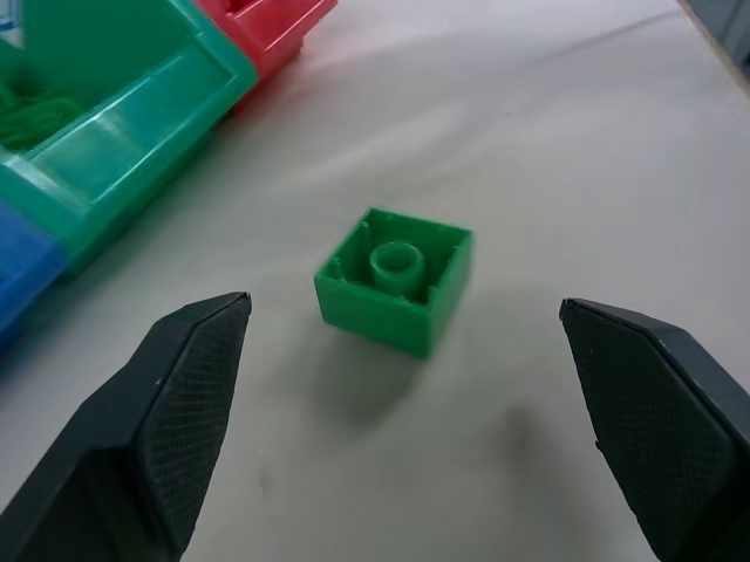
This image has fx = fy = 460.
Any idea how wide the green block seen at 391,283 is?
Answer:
Around 0.037 metres, I'd say.
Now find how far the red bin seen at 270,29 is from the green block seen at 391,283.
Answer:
I get 0.163 metres.
